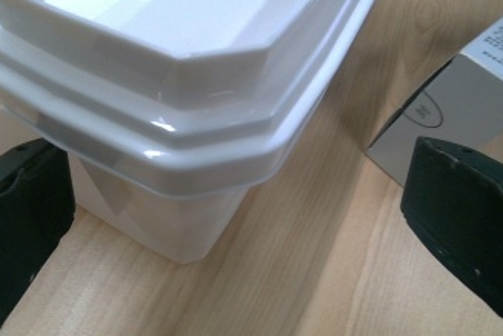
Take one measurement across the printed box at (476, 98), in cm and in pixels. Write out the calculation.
Physical size ~ 3.7 cm
Opposite edges: (448, 62), (501, 130)
Size in the image = sqrt((501 - 448)**2 + (130 - 62)**2) = 86 px
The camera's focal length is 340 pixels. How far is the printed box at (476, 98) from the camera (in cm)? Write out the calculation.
Distance = focal length * physical size / size in the image = 340 * 3.7 / 86 = 14.6 cm
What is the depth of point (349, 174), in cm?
20.5
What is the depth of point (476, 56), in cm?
13.8
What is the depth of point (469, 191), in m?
0.067
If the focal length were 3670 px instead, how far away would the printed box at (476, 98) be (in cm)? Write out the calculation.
Distance = focal length * physical size / size in the image = 3670 * 3.7 / 86 = 157.9 cm
